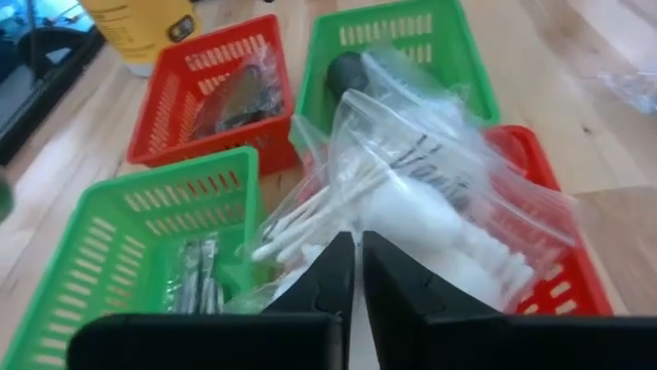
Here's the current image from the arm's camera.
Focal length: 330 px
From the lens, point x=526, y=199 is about 5.2 in away.
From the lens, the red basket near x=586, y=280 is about 4.6 in away.
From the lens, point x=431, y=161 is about 5.0 in away.
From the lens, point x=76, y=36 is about 18.2 in away.
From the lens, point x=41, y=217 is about 11.2 in away.
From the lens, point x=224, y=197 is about 8.4 in away.
